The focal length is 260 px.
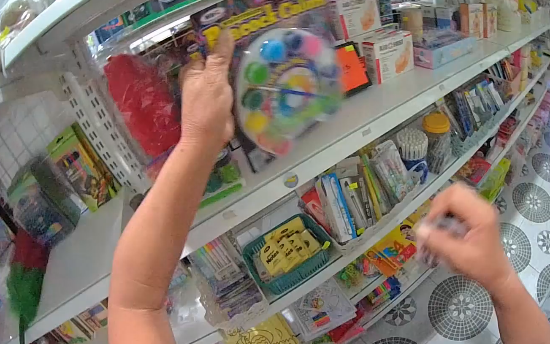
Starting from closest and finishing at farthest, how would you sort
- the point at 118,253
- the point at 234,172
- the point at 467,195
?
1. the point at 467,195
2. the point at 118,253
3. the point at 234,172

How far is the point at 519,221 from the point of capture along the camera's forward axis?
1.152 metres

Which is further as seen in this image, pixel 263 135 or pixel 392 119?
pixel 392 119

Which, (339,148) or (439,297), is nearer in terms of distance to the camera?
(339,148)

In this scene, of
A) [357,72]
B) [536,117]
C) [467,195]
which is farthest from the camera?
[536,117]

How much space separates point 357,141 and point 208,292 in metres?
0.522

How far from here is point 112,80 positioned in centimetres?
39.7

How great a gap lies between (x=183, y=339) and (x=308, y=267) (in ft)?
1.331

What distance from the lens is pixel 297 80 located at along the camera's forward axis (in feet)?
1.016

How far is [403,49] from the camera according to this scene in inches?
20.45

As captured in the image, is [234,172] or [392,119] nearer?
[234,172]

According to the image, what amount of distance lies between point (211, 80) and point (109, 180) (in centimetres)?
46.9

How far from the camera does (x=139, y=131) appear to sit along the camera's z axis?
0.489 meters

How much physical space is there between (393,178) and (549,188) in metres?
2.021

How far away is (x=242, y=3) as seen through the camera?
22.5 cm

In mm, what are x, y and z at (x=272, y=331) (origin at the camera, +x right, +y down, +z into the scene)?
(-26, 571, 809)

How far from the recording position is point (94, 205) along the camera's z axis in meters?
0.517

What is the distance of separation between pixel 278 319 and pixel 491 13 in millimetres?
1500

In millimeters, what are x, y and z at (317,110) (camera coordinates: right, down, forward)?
(61, -89, 364)

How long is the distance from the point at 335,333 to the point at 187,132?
1111 mm

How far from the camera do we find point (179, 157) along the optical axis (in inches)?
9.21

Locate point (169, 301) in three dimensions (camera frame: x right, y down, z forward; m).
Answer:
(-0.309, 0.360, 0.624)

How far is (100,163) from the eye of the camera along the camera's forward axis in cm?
50.9
